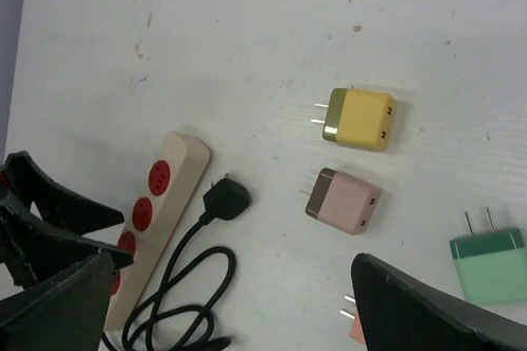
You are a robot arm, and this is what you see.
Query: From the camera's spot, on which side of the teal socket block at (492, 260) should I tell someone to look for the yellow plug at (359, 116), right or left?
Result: Left
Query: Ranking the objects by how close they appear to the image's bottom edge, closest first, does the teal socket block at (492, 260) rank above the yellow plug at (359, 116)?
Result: Yes
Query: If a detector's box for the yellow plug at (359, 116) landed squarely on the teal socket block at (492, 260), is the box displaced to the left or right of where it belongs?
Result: Right
